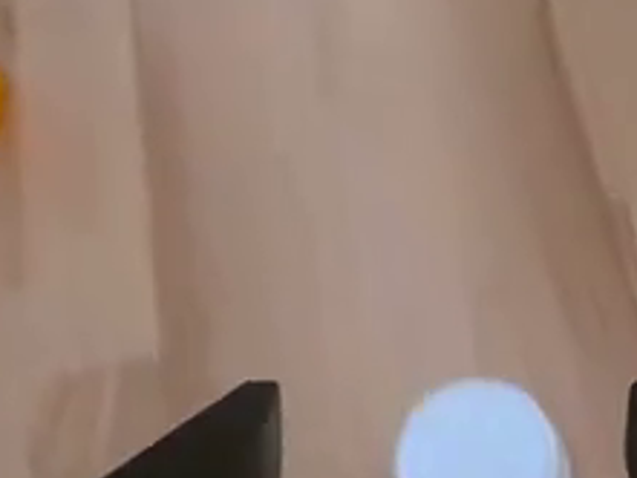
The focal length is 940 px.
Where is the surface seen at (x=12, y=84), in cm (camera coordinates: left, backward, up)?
(10.8, -34.0, 5.5)

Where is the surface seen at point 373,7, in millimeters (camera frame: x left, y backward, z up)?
(-19, -308, 76)

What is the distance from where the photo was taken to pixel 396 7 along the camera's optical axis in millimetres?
305

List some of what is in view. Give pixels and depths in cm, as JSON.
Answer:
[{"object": "small white medicine bottle", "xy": [479, 462], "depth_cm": 18.1}]

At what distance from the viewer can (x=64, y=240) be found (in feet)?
1.015

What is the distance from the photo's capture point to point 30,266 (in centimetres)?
31.0

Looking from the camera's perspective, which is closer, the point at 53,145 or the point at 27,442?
the point at 27,442

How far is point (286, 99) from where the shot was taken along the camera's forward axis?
304 millimetres

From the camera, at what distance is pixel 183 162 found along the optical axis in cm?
30.7

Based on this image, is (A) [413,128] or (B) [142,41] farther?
(B) [142,41]

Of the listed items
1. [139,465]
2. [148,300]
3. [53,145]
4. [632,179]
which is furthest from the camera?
[53,145]

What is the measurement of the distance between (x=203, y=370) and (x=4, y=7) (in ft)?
0.554

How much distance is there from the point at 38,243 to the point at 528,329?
0.531ft

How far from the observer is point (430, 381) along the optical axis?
0.845 ft

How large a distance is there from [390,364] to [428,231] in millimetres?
41

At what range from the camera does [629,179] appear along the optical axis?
26.2cm

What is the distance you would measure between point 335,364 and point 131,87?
0.125 metres

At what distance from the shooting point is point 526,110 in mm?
279
